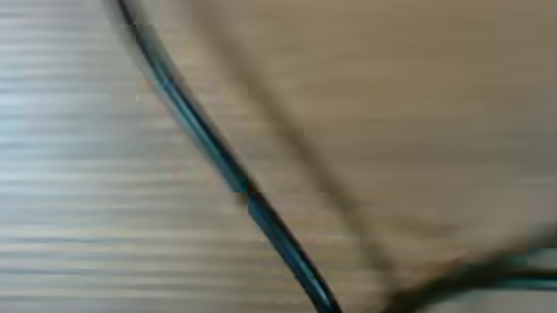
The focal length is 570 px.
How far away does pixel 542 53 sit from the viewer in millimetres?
108

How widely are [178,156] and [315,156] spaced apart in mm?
26

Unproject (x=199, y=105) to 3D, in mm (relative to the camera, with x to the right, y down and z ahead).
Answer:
(-14, -10, 111)

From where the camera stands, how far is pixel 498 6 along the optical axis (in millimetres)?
108

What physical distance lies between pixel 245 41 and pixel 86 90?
0.031m

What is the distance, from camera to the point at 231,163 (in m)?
0.111

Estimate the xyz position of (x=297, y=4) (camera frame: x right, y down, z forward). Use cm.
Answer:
(0.4, -2.9, 11.0)

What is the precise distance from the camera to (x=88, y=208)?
0.368 ft

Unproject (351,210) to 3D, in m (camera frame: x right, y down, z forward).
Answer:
(0.015, 0.011, 0.109)

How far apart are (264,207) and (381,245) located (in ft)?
0.079

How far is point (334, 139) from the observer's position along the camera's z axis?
0.110m

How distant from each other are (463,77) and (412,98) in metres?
0.011

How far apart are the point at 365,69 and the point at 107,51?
0.161ft

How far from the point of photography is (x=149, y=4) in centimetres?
11.2

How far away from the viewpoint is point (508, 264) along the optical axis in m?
0.108

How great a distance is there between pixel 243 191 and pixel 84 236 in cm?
3.1

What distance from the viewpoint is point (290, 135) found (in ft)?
0.362

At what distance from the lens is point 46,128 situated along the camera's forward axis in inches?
4.44
